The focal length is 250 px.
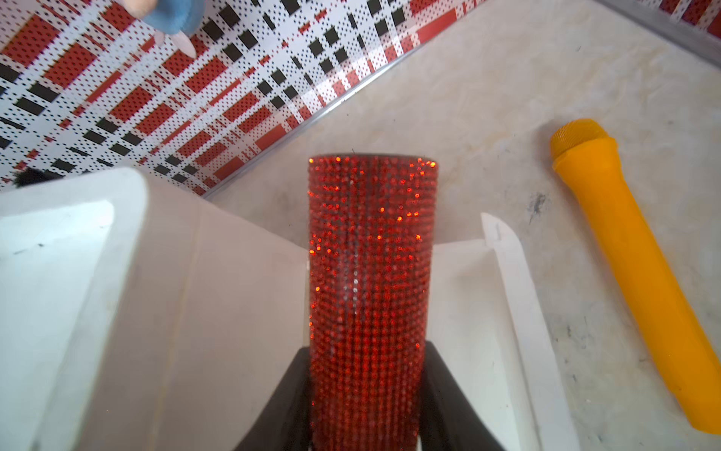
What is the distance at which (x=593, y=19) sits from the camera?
318 millimetres

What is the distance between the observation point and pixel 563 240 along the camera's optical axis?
0.253 metres

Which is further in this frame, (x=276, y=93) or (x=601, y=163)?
(x=276, y=93)

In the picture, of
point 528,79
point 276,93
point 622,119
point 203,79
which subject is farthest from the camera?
point 276,93

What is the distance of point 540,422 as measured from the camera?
10.8 cm

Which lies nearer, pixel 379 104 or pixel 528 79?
pixel 528 79

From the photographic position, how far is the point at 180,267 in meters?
0.105

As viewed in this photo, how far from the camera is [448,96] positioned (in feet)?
1.208

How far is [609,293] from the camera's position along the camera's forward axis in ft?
0.740

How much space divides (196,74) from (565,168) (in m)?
0.508

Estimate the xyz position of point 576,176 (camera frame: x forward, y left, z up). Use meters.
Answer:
(0.237, -0.204, 0.043)

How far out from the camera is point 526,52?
1.118ft

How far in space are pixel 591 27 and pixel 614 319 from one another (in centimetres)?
33.4

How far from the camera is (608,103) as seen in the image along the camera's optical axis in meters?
0.278

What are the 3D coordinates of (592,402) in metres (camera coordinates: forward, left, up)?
(0.207, -0.189, -0.134)

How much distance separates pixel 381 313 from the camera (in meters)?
0.073

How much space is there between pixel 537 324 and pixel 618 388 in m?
0.168

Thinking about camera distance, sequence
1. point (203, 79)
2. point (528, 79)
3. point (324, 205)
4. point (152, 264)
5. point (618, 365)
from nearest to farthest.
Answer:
point (324, 205) → point (152, 264) → point (618, 365) → point (528, 79) → point (203, 79)

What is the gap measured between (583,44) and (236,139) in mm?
565

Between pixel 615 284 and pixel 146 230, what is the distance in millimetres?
337

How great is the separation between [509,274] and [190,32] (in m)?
0.363

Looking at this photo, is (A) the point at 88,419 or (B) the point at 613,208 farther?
(B) the point at 613,208

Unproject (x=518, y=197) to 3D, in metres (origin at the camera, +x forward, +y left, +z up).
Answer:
(0.282, -0.177, 0.030)
